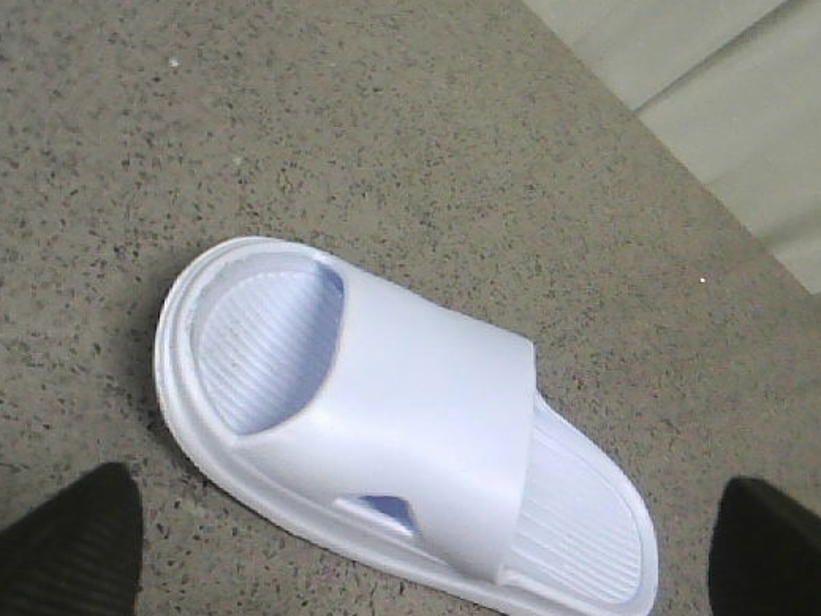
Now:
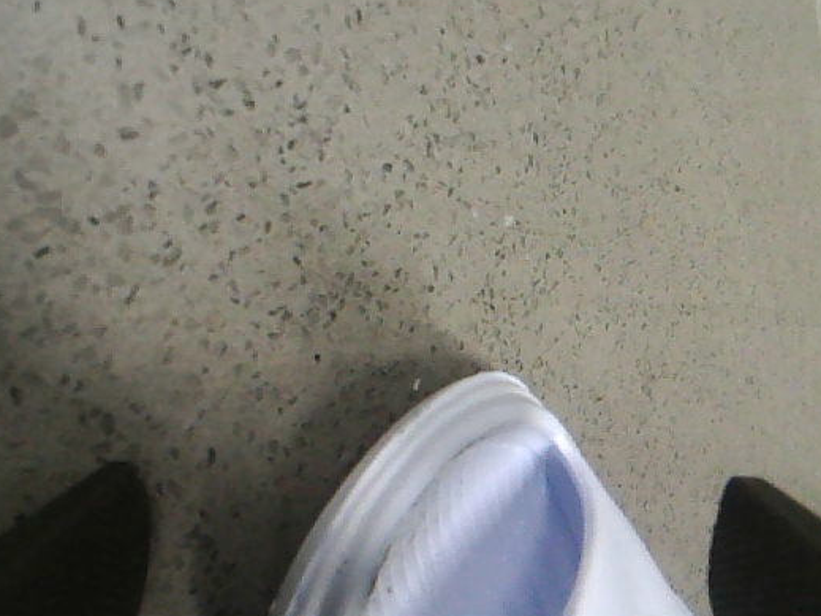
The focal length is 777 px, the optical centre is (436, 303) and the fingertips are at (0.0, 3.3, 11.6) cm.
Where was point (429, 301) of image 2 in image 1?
[202, 226]
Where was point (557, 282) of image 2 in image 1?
[302, 182]
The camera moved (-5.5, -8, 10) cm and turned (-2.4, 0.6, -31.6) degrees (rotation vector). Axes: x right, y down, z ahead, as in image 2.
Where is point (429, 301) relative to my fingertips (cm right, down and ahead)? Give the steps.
Match in image 1: (202, 226)
Lens distortion: small
Corrected for the turn = (202, 226) rotated by (2.4, -0.6, 31.6) degrees = (276, 79)
Disparity in y = 79 - 301 = -222 px
Pixels from centre = 79 - 303 = -224 px
Depth = (focal length * move down - pixels from centre * move ahead) / disparity = (777 * (-8) - (-224) * 10) / (-222) = (-6216 - (-2240)) / (-222) = -3976 / (-222) = 17.9 cm
Right of the camera = (x - centre x) * depth / focal length = (429 - 436) * 17.9 / 777 = -0.2 cm
Down from the camera = (y - centre y) * depth / focal length = (301 - 303) * 17.9 / 777 = 0.0 cm
From the fingertips = (right, down, depth) - fingertips = (-0.2, 0.0, 17.9) - (0.0, 3.3, 11.6) = (-0.2, -3.3, 6.3) cm
Is that point where the fingertips would close? no
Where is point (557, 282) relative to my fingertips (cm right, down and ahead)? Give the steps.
Match in image 1: (302, 182)
Lens distortion: small
Corrected for the turn = (302, 182) rotated by (2.4, -0.6, 31.6) degrees = (386, 95)
Disparity in y = 95 - 282 = -187 px
Pixels from centre = 95 - 303 = -208 px
Depth = (focal length * move down - pixels from centre * move ahead) / disparity = (777 * (-8) - (-208) * 10) / (-187) = (-6216 - (-2080)) / (-187) = -4136 / (-187) = 22.1 cm
Right of the camera = (x - centre x) * depth / focal length = (557 - 436) * 22.1 / 777 = 3.4 cm
Down from the camera = (y - centre y) * depth / focal length = (282 - 303) * 22.1 / 777 = -0.6 cm
From the fingertips = (right, down, depth) - fingertips = (3.4, -0.6, 22.1) - (0.0, 3.3, 11.6) = (3.4, -3.9, 10.5) cm
Is that point where the fingertips would close? no
